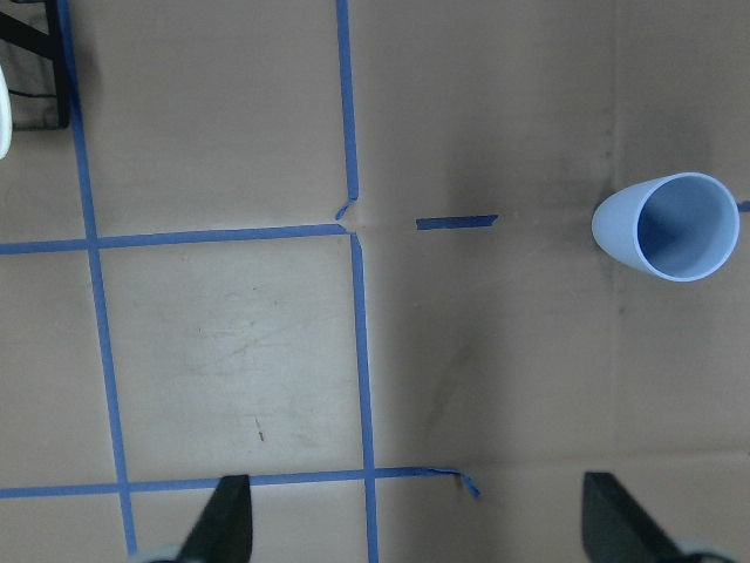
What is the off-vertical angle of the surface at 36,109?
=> Approx. 86 deg
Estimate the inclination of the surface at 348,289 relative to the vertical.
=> Approx. 90 deg
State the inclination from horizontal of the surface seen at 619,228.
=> Approx. 83 deg
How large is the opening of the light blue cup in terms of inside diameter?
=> Approx. 7.4 centimetres
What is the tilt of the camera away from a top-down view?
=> Approx. 9 deg
